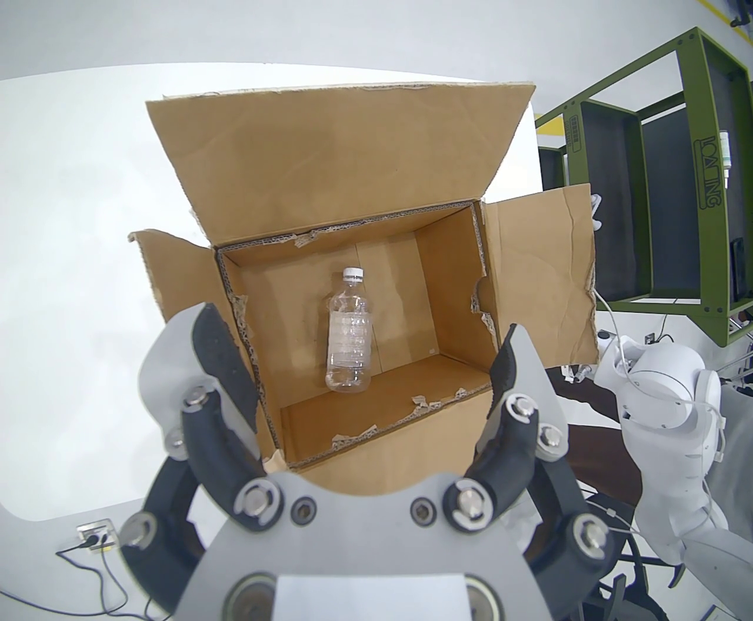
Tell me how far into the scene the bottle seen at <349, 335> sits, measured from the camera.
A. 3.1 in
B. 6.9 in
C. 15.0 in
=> C. 15.0 in
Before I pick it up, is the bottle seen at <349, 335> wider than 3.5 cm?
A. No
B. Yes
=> B. Yes
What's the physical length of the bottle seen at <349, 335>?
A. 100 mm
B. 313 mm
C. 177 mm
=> C. 177 mm
